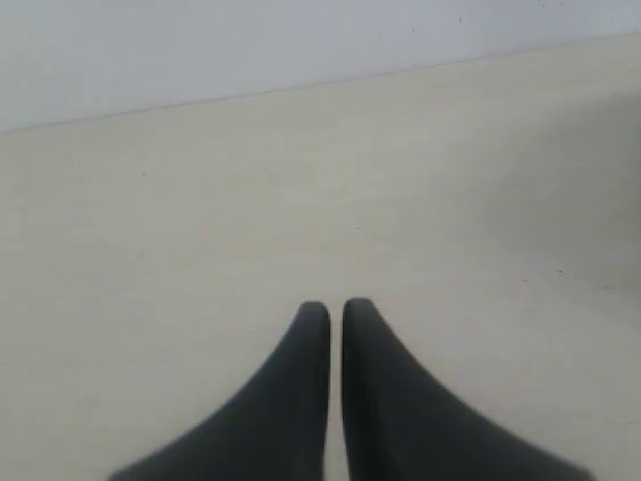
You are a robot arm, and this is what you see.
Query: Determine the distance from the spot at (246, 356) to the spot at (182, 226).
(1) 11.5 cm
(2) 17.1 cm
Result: 2
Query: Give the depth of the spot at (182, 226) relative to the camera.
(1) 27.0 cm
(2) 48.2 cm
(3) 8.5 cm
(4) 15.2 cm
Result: 2
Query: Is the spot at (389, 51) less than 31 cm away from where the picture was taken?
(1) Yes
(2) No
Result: 2
